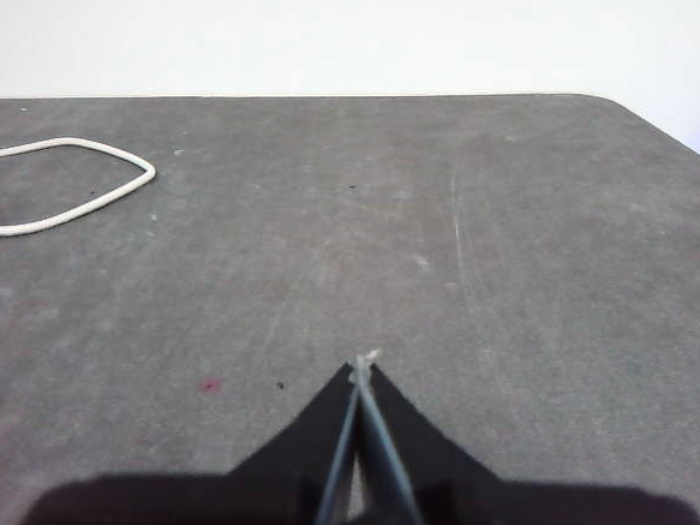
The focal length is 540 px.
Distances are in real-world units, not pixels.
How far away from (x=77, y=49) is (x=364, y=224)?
0.481 meters

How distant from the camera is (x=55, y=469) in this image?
0.808ft

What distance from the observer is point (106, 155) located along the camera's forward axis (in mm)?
551

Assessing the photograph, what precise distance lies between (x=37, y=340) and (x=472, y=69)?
0.606 metres

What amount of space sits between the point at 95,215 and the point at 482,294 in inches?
12.22

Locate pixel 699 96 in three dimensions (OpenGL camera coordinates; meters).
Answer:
(0.492, 0.234, -0.751)

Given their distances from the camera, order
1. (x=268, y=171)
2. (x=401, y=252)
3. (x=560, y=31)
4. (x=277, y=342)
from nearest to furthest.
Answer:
(x=277, y=342) < (x=401, y=252) < (x=268, y=171) < (x=560, y=31)

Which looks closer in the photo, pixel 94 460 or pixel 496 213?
pixel 94 460

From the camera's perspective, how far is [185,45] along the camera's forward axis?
26.99 inches

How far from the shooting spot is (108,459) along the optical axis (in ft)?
0.822

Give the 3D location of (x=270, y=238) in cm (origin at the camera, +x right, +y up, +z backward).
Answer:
(-6.1, 1.8, -41.8)

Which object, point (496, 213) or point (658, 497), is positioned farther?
point (496, 213)

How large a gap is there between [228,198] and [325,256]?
0.415 feet

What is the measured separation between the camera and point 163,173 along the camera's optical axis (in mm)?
516

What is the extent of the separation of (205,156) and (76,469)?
36.5 centimetres

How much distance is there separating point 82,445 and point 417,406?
6.33 inches

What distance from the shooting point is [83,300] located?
350mm

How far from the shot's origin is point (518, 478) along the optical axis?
0.795ft

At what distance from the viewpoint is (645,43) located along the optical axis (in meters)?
0.709

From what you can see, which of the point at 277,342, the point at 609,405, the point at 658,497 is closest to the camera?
the point at 658,497

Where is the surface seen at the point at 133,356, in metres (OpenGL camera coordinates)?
(-0.120, -0.052, -0.307)

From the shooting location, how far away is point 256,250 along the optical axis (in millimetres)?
404
